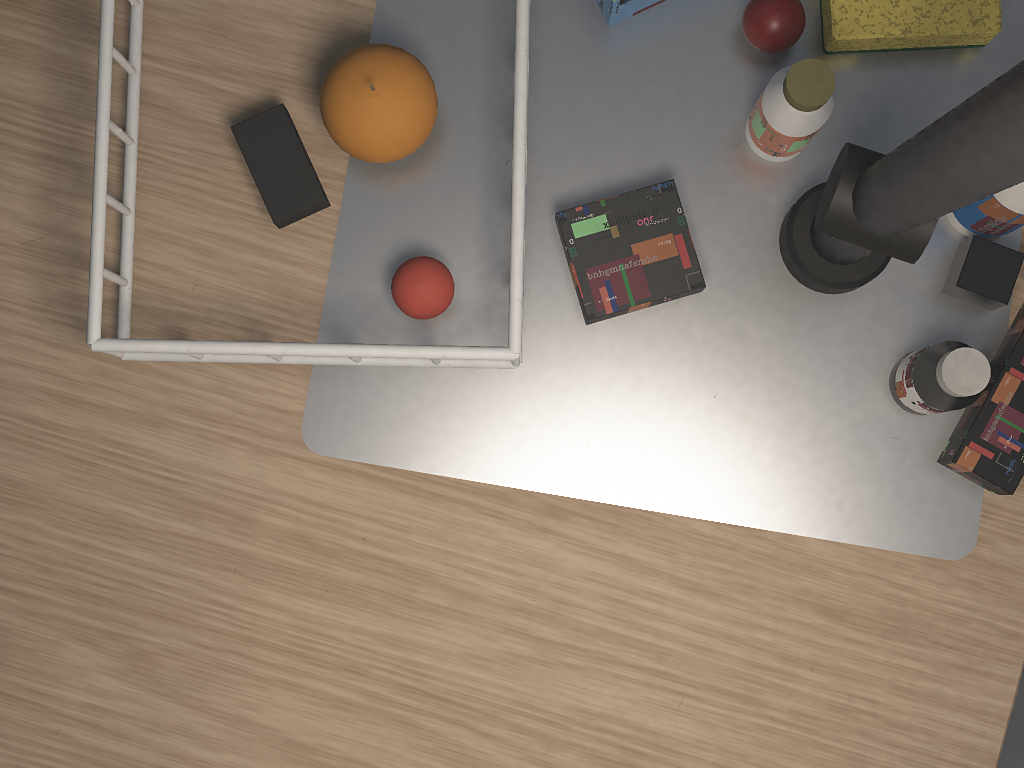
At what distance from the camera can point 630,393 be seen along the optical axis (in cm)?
101.2

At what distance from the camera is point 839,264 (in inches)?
38.58

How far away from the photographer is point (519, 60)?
949mm

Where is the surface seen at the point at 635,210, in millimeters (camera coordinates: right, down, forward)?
(83, -117, 993)

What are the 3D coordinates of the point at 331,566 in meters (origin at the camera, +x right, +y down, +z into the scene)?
(-0.123, 0.125, 1.008)

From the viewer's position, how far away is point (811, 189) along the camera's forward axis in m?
0.988

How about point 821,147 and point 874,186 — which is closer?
point 874,186

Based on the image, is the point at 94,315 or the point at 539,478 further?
the point at 539,478

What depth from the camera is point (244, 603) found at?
100.7 cm

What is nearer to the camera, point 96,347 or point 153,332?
point 96,347

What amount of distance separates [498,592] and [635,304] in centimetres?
21.6

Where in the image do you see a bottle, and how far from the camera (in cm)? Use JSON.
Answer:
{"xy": [939, 378], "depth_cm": 91.3}

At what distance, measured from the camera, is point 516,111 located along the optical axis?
947 millimetres

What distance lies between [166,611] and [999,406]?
575 millimetres

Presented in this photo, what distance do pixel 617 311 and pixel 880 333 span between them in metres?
0.184

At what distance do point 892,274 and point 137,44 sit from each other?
545mm

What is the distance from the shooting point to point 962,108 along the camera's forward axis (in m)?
0.623

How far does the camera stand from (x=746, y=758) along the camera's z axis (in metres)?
0.996
